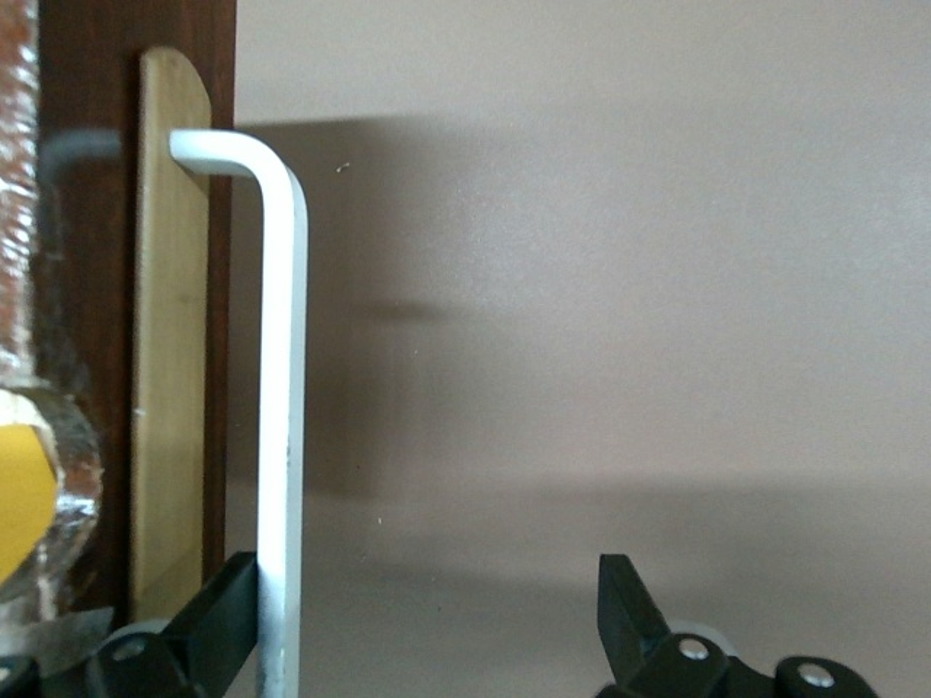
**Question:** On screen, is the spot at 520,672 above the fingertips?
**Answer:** No.

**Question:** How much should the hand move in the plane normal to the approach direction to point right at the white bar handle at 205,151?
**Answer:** Approximately 5.6 centimetres to the left and 11.5 centimetres up.

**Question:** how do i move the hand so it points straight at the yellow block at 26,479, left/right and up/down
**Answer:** Move the gripper 8.4 centimetres to the left and 4.0 centimetres up.

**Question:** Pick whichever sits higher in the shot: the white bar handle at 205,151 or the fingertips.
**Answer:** The white bar handle at 205,151 is higher in the shot.

